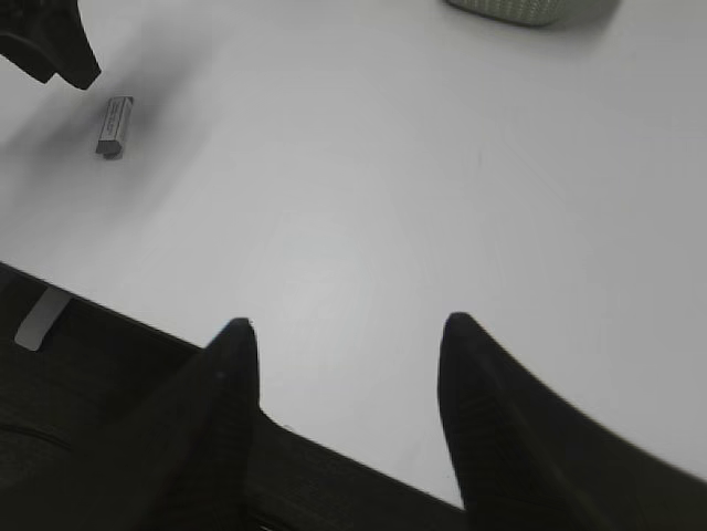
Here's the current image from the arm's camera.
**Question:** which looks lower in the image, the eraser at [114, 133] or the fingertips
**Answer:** the fingertips

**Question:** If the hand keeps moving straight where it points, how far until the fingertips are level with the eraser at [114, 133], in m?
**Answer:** around 0.333 meters

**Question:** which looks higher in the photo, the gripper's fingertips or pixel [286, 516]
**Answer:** the gripper's fingertips

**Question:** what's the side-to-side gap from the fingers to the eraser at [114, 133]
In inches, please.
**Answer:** left: 7.1 inches

